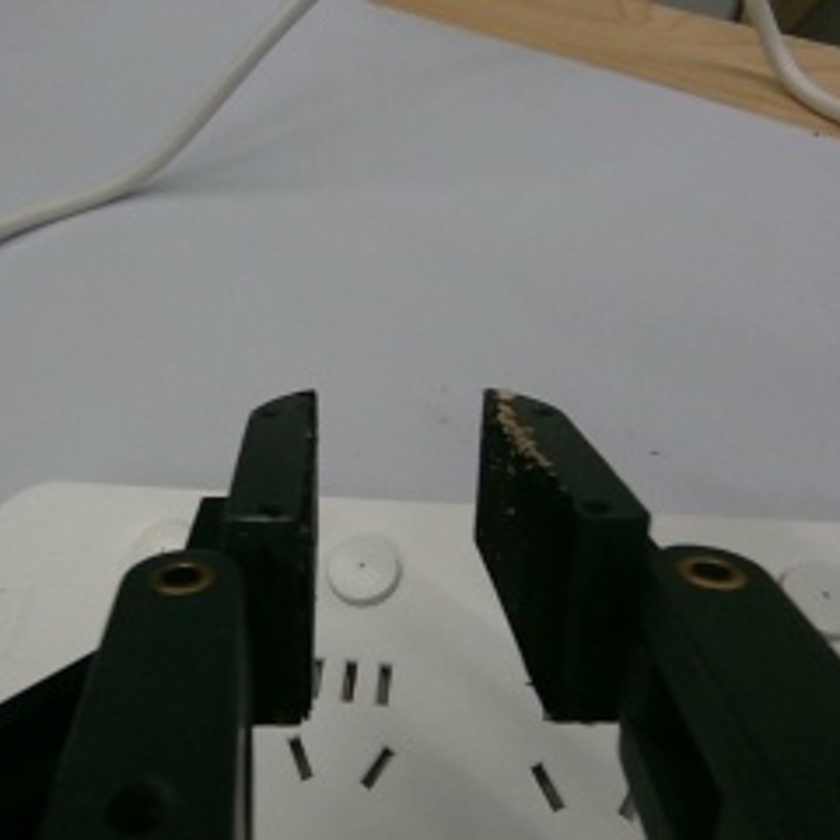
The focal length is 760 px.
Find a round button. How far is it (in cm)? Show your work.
Position in the image: (365, 572)
Edge pixels: (362, 537), (362, 603)
Span in the image = 603 - 537 = 66 px
True span ~ 1.4 cm
Distance from the camera = focal length * true span / span in the image = 760 * 1.4 / 66 = 16.1 cm
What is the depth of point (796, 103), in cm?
30.7
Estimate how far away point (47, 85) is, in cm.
36.5
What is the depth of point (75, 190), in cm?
30.5
